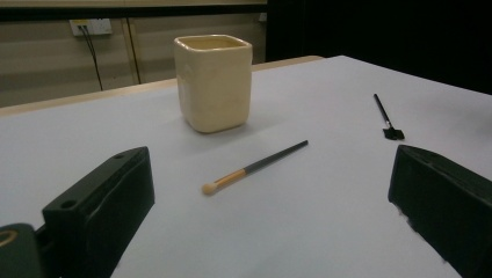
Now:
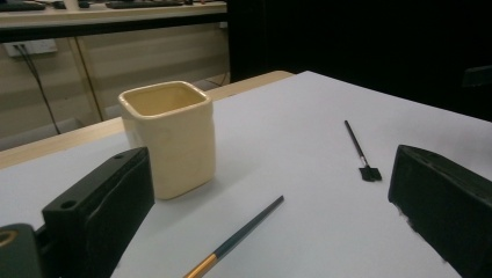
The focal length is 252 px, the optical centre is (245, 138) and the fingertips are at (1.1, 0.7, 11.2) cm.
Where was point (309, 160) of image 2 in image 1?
[334, 119]
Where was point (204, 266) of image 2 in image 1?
[234, 176]
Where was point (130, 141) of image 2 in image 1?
[179, 84]
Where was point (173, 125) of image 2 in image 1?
[219, 61]
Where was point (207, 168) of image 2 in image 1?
[241, 111]
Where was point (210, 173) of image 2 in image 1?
[244, 117]
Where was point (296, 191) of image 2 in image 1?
[319, 139]
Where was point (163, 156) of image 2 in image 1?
[207, 89]
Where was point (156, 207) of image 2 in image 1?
[193, 138]
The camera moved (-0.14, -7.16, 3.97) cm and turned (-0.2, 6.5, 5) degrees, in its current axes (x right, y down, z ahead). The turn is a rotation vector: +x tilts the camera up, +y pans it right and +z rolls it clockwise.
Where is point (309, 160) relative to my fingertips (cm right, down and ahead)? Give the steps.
In image 1: (334, 119)
Lens distortion: small
With the camera's turn undone = (334, 119) rotated by (0.2, -6.5, -5) degrees = (301, 113)
Parallax in y = 113 - 160 = -47 px
Pixels from centre = 113 - 138 = -25 px
Depth = (focal length * move down - pixels from centre * move ahead) / parallax = (252 * (-7.16) - (-25) * 3.97) / (-47) = (-1804.32 - (-99.25)) / (-47) = -1705.07 / (-47) = 36.3 cm
Right of the camera = (x - centre x) * depth / focal length = (309 - 245) * 36.3 / 252 = 9.2 cm
Down from the camera = (y - centre y) * depth / focal length = (160 - 138) * 36.3 / 252 = 3.2 cm
Offset = (right, down, depth) - fingertips = (9.2, 3.2, 36.3) - (1.1, 0.7, 11.2) = (8.1, 2.5, 25.1) cm
Between the fingers? no
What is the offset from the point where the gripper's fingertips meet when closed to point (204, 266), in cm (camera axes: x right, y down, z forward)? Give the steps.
In image 1: (234, 176)
Lens distortion: small
With the camera's turn undone = (234, 176) rotated by (0.2, -6.5, -5) degrees = (209, 178)
Parallax in y = 178 - 266 = -88 px
Pixels from centre = 178 - 138 = 40 px
Depth = (focal length * move down - pixels from centre * move ahead) / parallax = (252 * (-7.16) - 40 * 3.97) / (-88) = (-1804.32 - 158.8) / (-88) = -1963.12 / (-88) = 22.3 cm
Right of the camera = (x - centre x) * depth / focal length = (204 - 245) * 22.3 / 252 = -3.6 cm
Down from the camera = (y - centre y) * depth / focal length = (266 - 138) * 22.3 / 252 = 11.3 cm
Offset = (right, down, depth) - fingertips = (-3.6, 11.3, 22.3) - (1.1, 0.7, 11.2) = (-4.7, 10.6, 11.1) cm
Between the fingers? no
